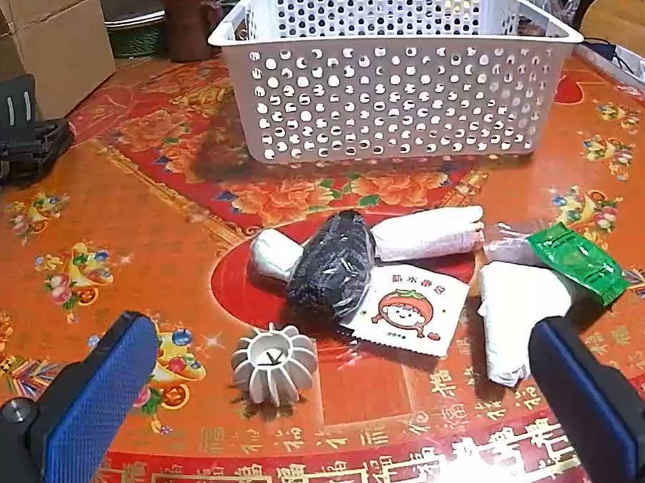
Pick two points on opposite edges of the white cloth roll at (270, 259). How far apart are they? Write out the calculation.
Physical size ~ 2.9 cm
Edge pixels: (263, 274), (284, 234)
Size in the image = sqrt((284 - 263)**2 + (274 - 234)**2) = 45 px
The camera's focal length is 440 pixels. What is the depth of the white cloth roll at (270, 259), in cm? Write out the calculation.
Distance = focal length * physical size / size in the image = 440 * 2.9 / 45 = 28.4 cm
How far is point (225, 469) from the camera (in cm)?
18.1
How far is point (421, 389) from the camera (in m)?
0.218
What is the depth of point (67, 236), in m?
0.319
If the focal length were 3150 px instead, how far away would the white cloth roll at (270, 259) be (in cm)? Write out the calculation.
Distance = focal length * physical size / size in the image = 3150 * 2.9 / 45 = 203.0 cm
